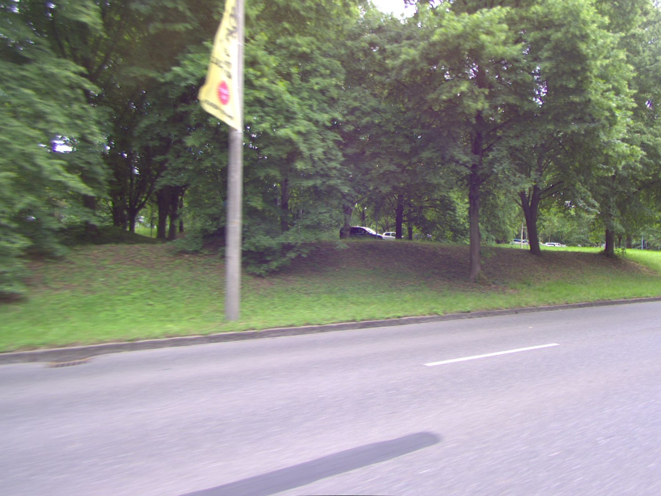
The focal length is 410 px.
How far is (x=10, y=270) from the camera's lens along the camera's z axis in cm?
857

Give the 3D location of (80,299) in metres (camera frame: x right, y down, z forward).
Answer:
(-5.54, 1.11, 9.30)

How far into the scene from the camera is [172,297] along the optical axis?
10133 millimetres

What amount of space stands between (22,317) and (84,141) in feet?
17.8

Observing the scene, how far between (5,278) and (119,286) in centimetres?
227

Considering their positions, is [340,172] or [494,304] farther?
[340,172]

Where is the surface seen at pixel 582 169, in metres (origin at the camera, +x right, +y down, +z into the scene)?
(9.30, -2.77, 14.62)

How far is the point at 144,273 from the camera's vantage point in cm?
1132

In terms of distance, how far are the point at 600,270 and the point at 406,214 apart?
17779 mm

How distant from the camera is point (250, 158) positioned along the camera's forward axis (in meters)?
13.7

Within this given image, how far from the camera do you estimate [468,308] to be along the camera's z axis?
1053cm

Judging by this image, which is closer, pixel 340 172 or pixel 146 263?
pixel 146 263

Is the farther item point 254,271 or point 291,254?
point 291,254

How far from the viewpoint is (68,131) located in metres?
9.60

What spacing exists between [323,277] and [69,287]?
676cm

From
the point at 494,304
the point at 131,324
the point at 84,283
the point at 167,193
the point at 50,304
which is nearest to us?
the point at 131,324

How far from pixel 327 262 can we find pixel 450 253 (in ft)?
22.7

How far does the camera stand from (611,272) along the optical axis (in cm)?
2137

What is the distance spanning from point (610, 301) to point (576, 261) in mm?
9656

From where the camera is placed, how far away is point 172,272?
39.0ft

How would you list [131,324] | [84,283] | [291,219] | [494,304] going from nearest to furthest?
[131,324], [84,283], [494,304], [291,219]

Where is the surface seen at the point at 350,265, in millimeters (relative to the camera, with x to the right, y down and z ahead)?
(756, 596, 14745)

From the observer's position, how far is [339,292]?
11527 millimetres
